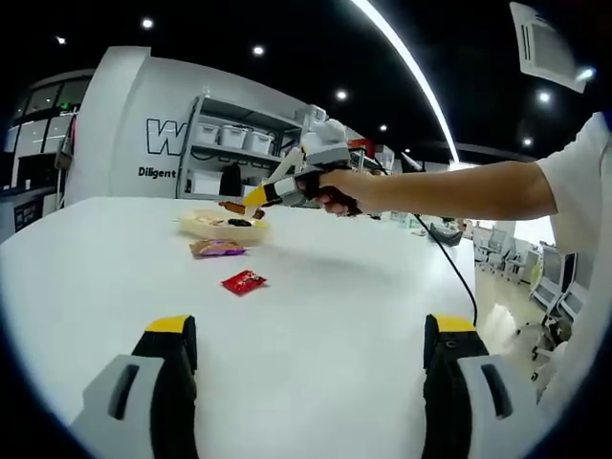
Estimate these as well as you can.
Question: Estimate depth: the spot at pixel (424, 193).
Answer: Estimated at 25.1 cm.

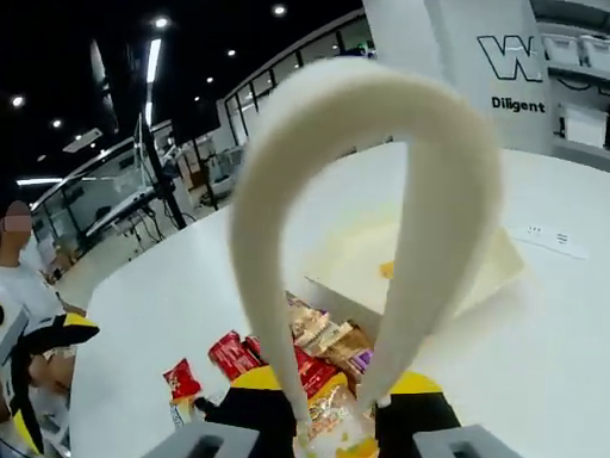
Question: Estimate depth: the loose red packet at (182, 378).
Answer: Estimated at 17.4 cm.

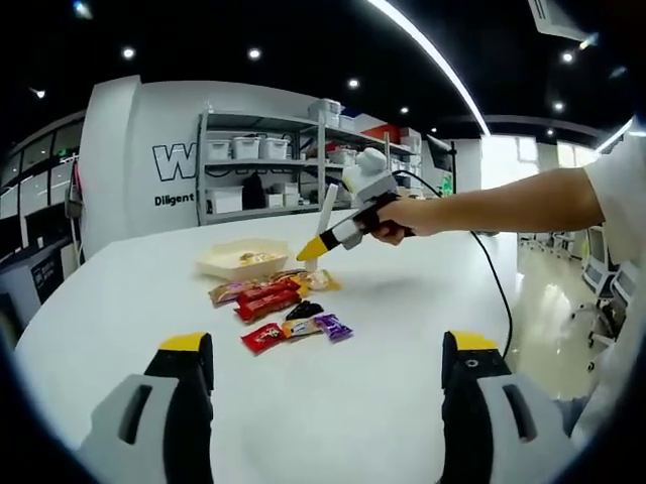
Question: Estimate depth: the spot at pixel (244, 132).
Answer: Estimated at 241.2 cm.

